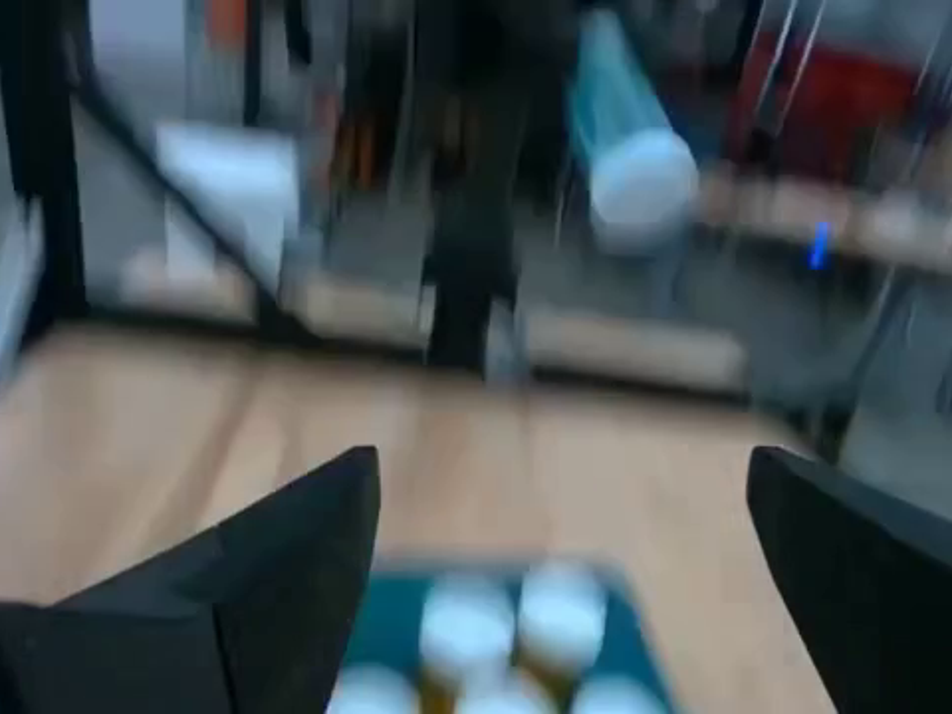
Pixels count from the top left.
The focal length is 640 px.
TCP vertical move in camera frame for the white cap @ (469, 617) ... down
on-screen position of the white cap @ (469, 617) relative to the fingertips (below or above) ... below
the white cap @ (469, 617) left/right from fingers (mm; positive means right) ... -26
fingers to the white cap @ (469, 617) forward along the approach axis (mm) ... 149
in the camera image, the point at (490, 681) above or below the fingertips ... below
